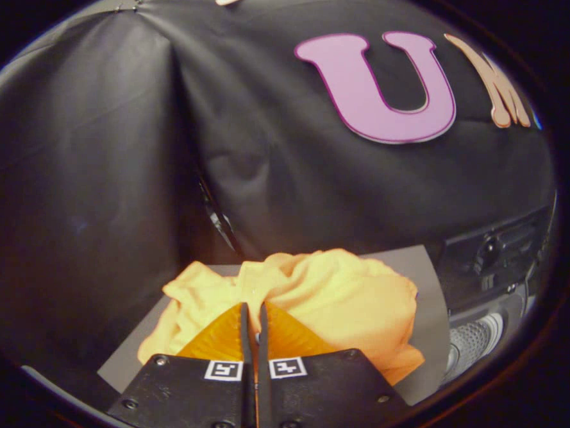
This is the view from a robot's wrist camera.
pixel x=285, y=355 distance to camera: 6.9 cm
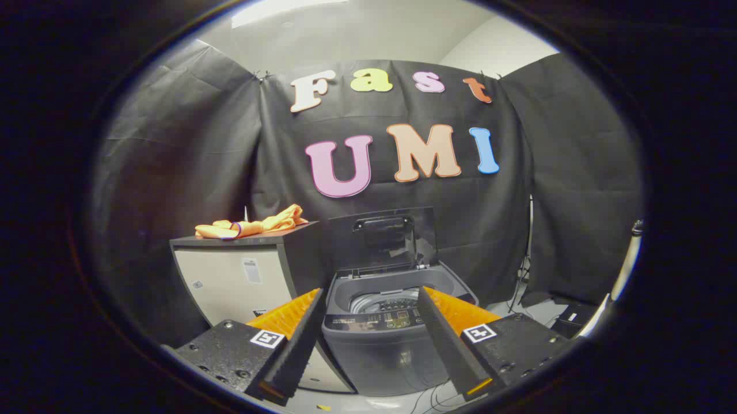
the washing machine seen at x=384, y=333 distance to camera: 31.0 cm
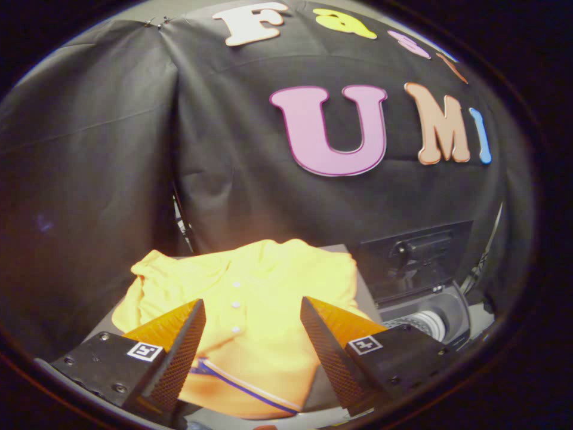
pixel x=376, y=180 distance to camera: 55.5 cm
